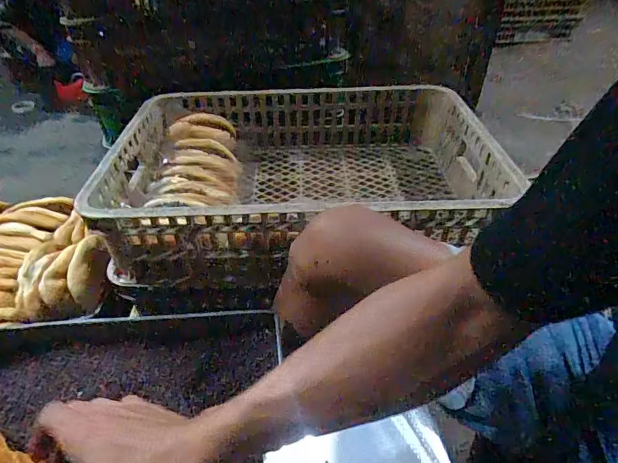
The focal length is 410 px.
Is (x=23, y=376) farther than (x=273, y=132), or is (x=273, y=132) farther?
(x=273, y=132)

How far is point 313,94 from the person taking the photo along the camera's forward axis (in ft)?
2.63

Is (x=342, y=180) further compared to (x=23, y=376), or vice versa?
(x=342, y=180)

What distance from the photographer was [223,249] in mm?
562

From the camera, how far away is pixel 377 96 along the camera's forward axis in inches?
31.48

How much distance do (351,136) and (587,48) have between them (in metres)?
0.47

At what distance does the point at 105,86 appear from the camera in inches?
35.49

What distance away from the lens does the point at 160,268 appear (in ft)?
1.92

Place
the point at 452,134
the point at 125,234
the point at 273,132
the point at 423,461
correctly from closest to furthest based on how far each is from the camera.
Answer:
1. the point at 423,461
2. the point at 125,234
3. the point at 452,134
4. the point at 273,132

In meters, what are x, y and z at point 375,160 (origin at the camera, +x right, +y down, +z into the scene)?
(0.142, -0.152, 0.874)

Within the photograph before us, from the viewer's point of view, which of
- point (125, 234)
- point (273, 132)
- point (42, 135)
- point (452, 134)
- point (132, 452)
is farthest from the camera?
point (42, 135)

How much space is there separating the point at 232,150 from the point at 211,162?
7.8 cm

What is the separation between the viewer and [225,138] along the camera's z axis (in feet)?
2.61

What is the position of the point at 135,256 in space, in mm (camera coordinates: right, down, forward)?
(-248, 35, 570)

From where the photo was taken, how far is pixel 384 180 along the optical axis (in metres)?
0.80

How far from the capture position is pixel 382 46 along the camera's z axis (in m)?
0.38

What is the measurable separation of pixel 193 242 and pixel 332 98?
433 millimetres

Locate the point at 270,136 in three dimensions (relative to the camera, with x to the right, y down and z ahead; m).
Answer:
(-0.085, -0.211, 0.891)

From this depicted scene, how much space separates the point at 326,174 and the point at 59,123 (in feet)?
3.88

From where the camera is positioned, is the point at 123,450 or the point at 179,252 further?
the point at 179,252

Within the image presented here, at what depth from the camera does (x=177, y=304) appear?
2.034 ft

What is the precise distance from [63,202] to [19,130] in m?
0.81

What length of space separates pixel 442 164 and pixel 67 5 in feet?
2.63
